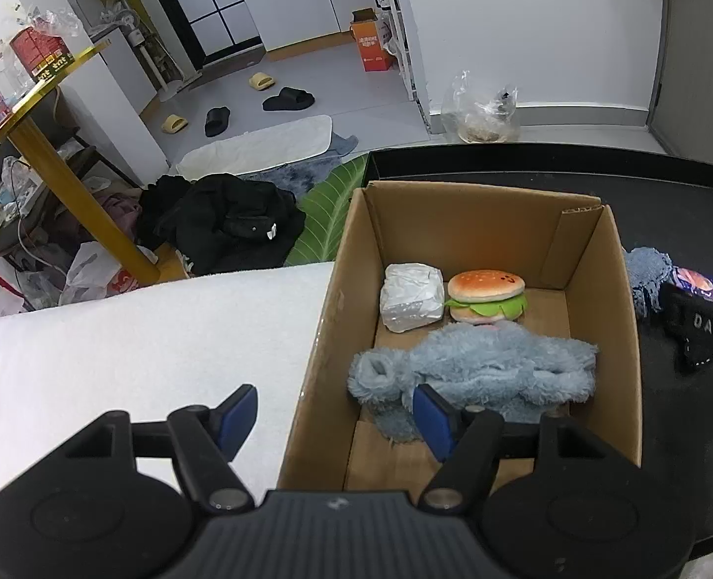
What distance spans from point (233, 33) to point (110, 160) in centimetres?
165.5

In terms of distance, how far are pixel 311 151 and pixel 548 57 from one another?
833mm

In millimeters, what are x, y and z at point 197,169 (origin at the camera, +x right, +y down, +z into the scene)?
(-610, -472, 1273)

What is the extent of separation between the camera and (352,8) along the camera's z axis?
1.585 m

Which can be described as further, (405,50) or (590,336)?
(405,50)

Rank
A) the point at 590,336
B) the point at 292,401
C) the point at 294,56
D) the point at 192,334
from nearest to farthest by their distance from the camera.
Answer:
the point at 590,336 < the point at 292,401 < the point at 192,334 < the point at 294,56

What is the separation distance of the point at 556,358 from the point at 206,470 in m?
0.147

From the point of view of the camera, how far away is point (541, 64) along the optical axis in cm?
85.0

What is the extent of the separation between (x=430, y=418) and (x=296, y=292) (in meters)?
0.199

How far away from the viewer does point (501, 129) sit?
91.4 cm

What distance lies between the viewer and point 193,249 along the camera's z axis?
2.603 ft

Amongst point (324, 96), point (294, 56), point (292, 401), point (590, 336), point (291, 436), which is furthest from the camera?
point (294, 56)

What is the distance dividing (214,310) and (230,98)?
1762 millimetres

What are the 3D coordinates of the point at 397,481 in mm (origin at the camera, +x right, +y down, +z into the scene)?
(25, 109, 189)

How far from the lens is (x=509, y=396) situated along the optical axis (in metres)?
0.141

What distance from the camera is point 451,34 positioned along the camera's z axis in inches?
31.79

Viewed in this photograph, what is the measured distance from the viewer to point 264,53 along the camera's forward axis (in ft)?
6.499

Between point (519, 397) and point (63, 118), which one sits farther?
point (63, 118)

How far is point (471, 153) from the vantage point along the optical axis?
301 millimetres

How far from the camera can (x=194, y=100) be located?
5.932ft

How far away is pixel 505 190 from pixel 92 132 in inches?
53.31

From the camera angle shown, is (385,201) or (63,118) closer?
(385,201)

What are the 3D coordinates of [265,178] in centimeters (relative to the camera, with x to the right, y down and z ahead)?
(-29.1, -36.1, 112.3)
